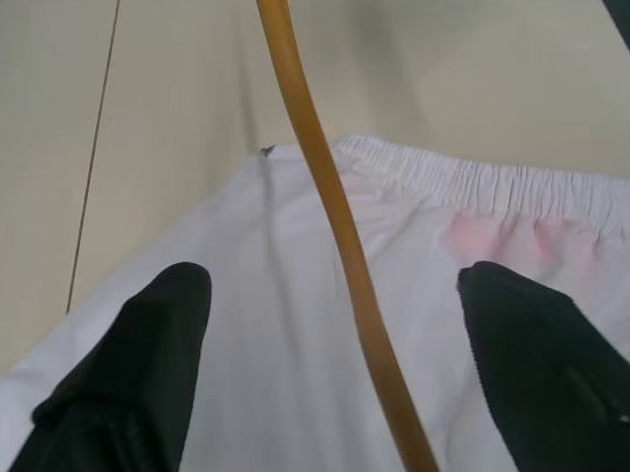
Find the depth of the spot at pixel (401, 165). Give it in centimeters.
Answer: 27.0 cm
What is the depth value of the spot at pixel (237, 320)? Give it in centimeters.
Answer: 23.6 cm
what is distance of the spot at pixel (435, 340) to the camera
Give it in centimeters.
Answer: 22.4 cm
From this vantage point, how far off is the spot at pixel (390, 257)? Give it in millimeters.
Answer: 242 mm
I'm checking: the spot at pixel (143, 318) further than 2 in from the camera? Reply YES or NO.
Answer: YES
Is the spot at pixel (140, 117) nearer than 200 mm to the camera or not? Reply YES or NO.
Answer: NO
